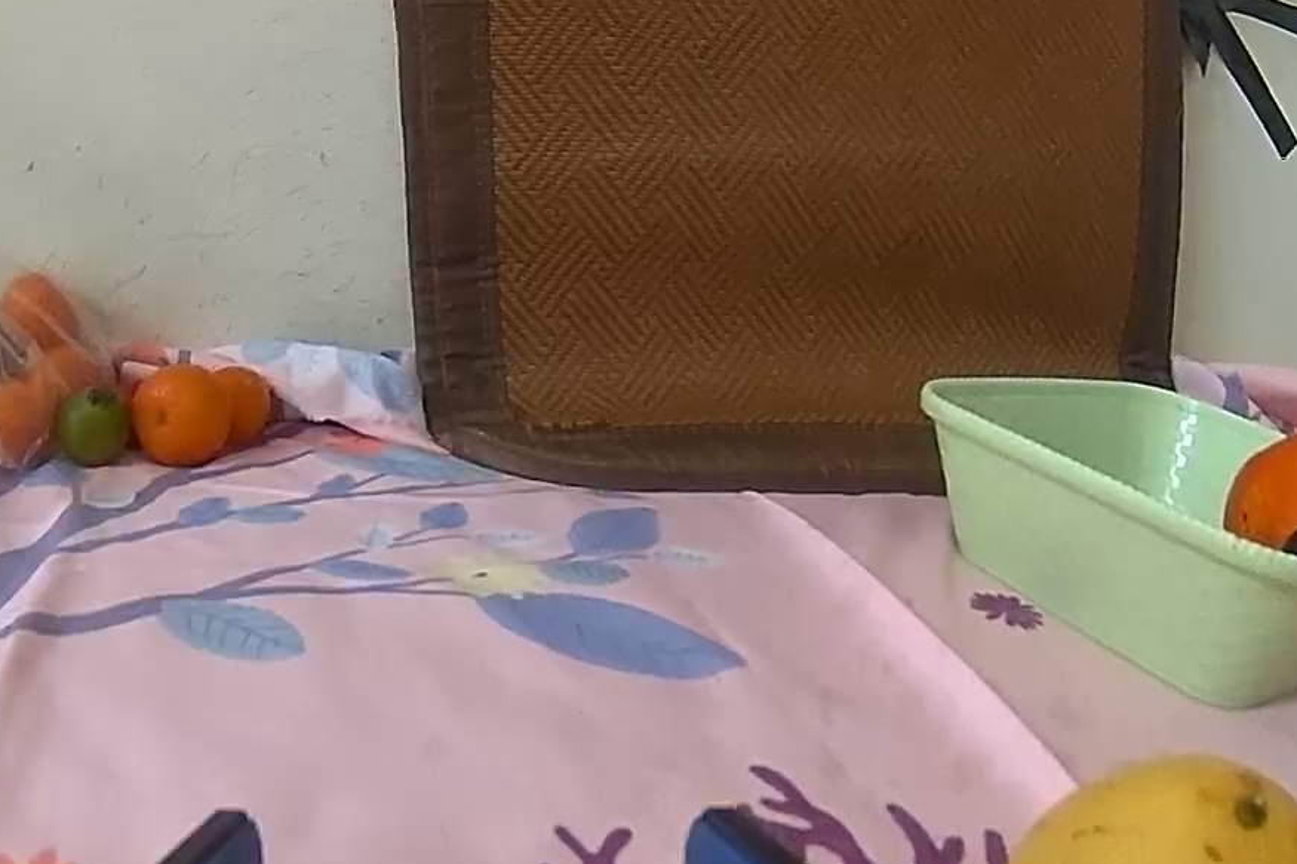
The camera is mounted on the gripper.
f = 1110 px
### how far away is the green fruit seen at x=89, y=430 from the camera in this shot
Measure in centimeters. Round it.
39cm

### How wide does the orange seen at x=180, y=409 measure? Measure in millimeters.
39mm

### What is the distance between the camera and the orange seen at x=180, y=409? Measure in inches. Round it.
15in

